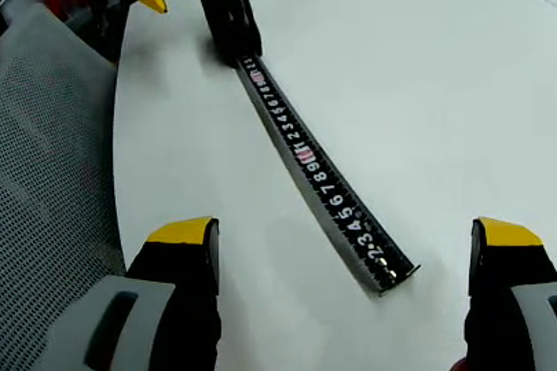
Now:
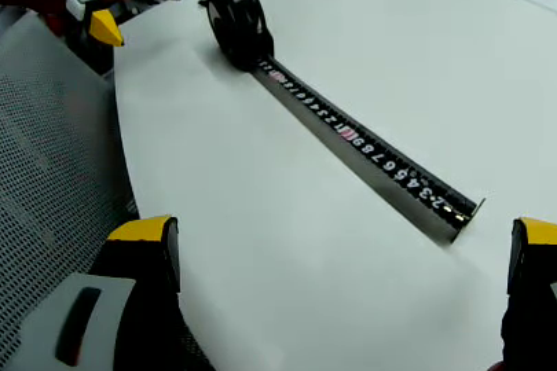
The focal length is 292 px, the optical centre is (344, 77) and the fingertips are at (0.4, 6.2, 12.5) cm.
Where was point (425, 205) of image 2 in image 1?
[358, 254]
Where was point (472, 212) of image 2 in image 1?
[407, 272]
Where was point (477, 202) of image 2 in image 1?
[414, 264]
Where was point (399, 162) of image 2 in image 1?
[347, 199]
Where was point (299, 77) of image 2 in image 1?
[276, 81]
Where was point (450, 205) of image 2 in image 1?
[387, 258]
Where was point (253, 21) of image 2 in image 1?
[237, 18]
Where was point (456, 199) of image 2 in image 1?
[395, 253]
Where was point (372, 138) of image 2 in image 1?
[327, 164]
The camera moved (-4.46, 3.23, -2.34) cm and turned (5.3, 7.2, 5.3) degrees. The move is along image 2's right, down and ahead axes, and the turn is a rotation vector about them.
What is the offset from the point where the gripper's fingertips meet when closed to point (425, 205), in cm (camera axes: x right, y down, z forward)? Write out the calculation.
Match in image 1: (358, 254)
Lens distortion: too large to triangulate
Depth by eye ≈ 14.7 cm
Right of the camera ≈ 4.5 cm
Down from the camera ≈ 7.2 cm
From the fingertips = (right, down, depth) − fingertips = (4.5, 7.2, 14.7) − (0.4, 6.2, 12.5) = (4.1, 1.0, 2.2) cm
Would the fingertips close on that exact spot? no
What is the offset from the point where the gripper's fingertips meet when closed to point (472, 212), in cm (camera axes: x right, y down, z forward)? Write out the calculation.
Match in image 1: (407, 272)
Lens distortion: too large to triangulate
Depth by eye ≈ 14.0 cm
Right of the camera ≈ 7.2 cm
Down from the camera ≈ 7.6 cm
From the fingertips = (right, down, depth) − fingertips = (7.2, 7.6, 14.0) − (0.4, 6.2, 12.5) = (6.8, 1.4, 1.5) cm
Would the fingertips close on that exact spot? no
